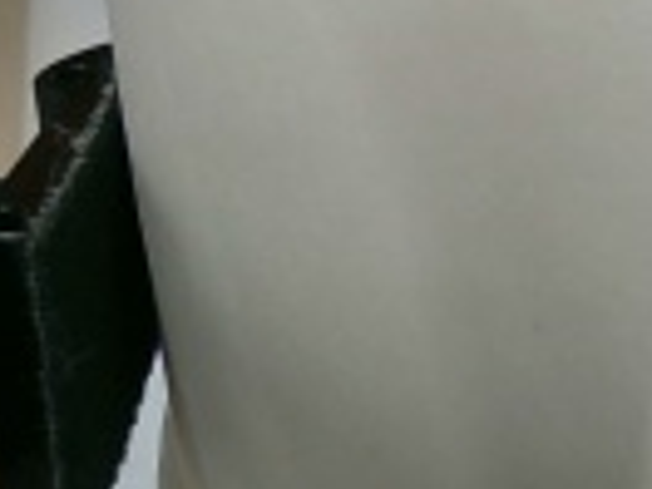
Operator: distance from camera to the point at column 526, row 155?
(a) 67mm
(b) 112mm
Robot: (a)
Operator: Next: the point at column 37, row 27 or the point at column 318, row 293, which is closer to the camera?
(a) the point at column 318, row 293
(b) the point at column 37, row 27
Robot: (a)
Operator: Estimate the true distance between the point at column 37, row 27 and the point at column 61, row 451.
(a) 453mm
(b) 645mm
(c) 318mm
(d) 224mm
Robot: (d)
Operator: Tell me the distance from the viewpoint to the point at column 279, row 338.
(a) 39mm
(b) 20mm
(c) 79mm
Robot: (c)
Operator: Does the point at column 466, row 476 fall at a range of less than 55mm from the camera?
(a) Yes
(b) No
Robot: (b)
Operator: distance from camera to the point at column 61, row 451?
(a) 86mm
(b) 163mm
Robot: (a)
